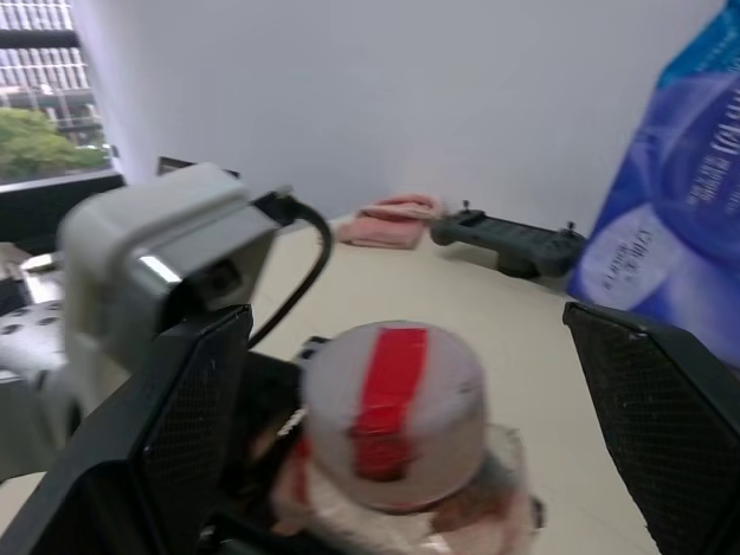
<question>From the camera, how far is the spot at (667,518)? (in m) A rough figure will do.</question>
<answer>About 0.07 m from the camera.</answer>
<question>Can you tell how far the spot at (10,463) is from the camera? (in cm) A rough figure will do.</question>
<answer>19 cm.</answer>
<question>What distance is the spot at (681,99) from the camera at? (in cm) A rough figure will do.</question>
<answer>I'd say 48 cm.</answer>
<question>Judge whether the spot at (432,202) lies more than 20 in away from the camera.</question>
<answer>Yes.</answer>
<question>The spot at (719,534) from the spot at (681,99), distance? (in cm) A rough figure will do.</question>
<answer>Just about 55 cm.</answer>
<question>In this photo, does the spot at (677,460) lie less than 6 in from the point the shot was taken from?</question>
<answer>Yes.</answer>
